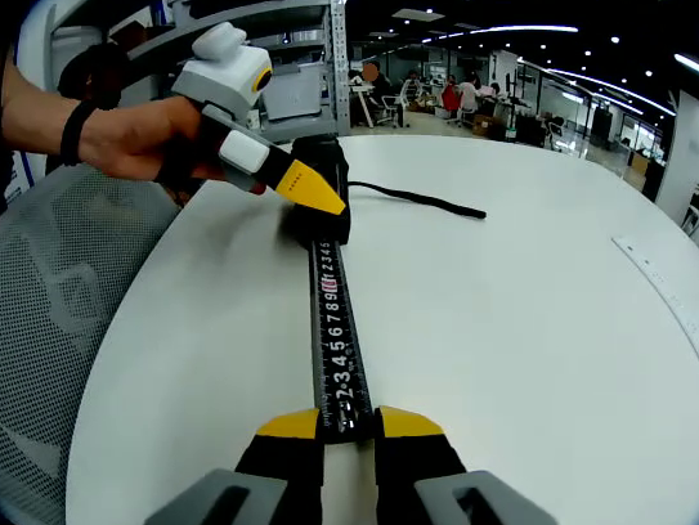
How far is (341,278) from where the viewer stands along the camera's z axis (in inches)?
7.43

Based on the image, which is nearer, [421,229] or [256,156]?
[256,156]

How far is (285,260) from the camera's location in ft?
0.743

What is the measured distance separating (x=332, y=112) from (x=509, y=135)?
155.71 inches

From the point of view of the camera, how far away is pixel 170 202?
0.330 meters

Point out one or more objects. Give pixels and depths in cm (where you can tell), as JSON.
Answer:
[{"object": "dark blade", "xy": [334, 350], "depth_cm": 13.8}, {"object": "grey mesh chair", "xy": [27, 350]}, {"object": "white power strip", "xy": [675, 308]}, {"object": "black tape measure case", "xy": [334, 160], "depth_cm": 21.8}]

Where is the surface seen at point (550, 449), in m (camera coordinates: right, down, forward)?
(0.109, 0.099, 0.090)

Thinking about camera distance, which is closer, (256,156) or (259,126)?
(256,156)

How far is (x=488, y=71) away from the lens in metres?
4.098

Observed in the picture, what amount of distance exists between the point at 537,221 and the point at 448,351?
0.230m

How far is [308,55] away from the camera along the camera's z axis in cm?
187.7

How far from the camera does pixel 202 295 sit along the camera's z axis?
19.8cm

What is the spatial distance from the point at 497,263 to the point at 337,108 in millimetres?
938

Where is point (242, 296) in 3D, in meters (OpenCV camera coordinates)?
(-0.081, 0.025, 0.194)

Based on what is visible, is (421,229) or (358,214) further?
(358,214)

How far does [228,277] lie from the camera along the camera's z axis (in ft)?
0.699

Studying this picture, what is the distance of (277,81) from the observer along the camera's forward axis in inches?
38.01

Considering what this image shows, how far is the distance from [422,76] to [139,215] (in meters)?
6.136
